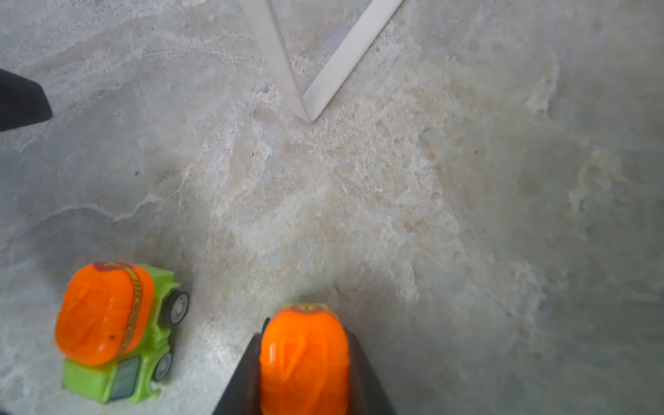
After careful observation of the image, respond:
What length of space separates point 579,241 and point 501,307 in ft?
0.119

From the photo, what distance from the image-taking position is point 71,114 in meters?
0.133

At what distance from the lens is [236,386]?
0.227ft

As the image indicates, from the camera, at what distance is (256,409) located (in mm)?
73

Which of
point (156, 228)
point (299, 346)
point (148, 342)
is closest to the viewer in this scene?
point (299, 346)

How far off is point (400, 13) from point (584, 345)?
0.467ft

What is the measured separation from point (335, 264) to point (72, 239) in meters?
0.132

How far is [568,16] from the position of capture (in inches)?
4.78

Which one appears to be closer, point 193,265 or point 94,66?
point 193,265

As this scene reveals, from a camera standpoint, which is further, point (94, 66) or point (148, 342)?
point (94, 66)

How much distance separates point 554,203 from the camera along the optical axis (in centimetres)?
11.1

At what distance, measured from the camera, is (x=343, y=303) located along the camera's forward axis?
0.363 feet

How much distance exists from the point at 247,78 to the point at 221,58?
2.0 centimetres

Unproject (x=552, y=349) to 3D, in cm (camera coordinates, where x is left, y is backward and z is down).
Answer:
(-7.6, -10.5, 4.6)

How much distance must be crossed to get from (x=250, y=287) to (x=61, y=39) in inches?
7.23

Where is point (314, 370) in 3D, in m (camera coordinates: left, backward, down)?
(0.005, -0.073, 0.041)

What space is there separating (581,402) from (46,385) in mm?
216

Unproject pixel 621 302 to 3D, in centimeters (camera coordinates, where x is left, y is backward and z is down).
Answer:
(-9.8, -10.6, 3.0)

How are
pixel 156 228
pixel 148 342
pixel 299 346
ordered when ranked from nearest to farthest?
pixel 299 346, pixel 148 342, pixel 156 228

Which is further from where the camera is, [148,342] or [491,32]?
[491,32]

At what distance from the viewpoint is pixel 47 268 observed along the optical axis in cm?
12.1

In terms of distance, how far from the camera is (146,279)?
9.2cm

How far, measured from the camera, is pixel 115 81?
0.440 feet
